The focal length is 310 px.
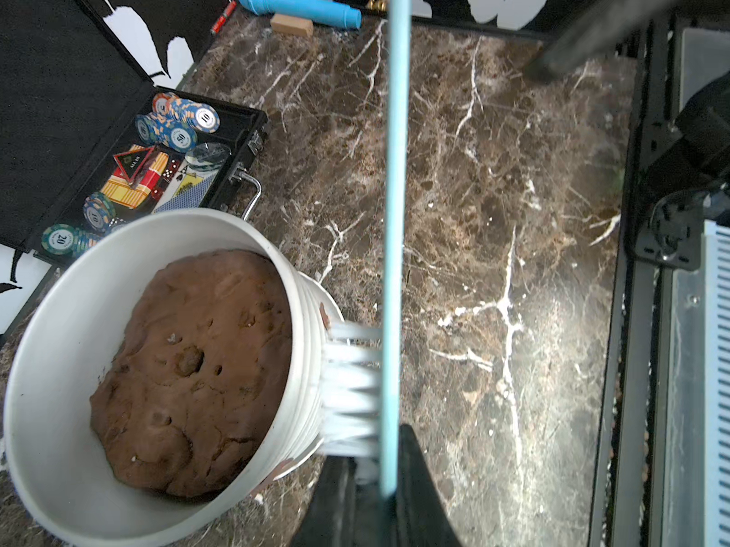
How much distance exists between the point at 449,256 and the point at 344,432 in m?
0.333

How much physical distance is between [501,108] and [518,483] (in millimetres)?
457

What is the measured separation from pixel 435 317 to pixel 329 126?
320 mm

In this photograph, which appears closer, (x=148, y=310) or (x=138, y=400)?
(x=138, y=400)

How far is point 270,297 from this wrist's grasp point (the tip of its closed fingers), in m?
0.194

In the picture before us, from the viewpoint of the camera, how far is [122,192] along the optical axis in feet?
1.468

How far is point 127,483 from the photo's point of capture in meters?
0.222

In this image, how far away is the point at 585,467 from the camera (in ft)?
0.984

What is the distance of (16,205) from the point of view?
15.77 inches

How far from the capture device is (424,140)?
448 mm

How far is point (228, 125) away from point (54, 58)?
20.6 cm

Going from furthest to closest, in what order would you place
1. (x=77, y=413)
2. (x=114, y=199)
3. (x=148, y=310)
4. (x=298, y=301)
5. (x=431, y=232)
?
1. (x=114, y=199)
2. (x=431, y=232)
3. (x=148, y=310)
4. (x=77, y=413)
5. (x=298, y=301)

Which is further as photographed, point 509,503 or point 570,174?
point 570,174

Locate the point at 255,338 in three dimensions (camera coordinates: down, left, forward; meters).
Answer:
(0.049, 0.089, 0.255)

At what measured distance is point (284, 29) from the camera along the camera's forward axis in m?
0.559

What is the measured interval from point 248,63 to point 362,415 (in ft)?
2.107

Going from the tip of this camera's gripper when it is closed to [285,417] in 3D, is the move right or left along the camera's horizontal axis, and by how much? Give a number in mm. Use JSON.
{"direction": "left", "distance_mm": 51}

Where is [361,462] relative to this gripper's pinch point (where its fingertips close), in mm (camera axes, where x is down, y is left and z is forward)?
(-6, 4, -23)

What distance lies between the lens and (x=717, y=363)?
0.309 meters

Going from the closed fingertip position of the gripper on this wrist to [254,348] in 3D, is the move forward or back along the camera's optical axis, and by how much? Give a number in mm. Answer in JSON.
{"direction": "forward", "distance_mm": 154}

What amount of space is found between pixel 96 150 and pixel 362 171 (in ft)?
1.276

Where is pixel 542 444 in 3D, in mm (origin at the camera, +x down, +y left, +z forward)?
(162, -181, 310)

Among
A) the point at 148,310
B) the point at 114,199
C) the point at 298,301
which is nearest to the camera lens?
the point at 298,301

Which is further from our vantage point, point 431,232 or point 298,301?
point 431,232

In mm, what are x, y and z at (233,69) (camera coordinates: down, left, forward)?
(-339, 232, 545)

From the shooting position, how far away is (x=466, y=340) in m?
0.351

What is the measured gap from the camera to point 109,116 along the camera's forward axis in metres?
0.468
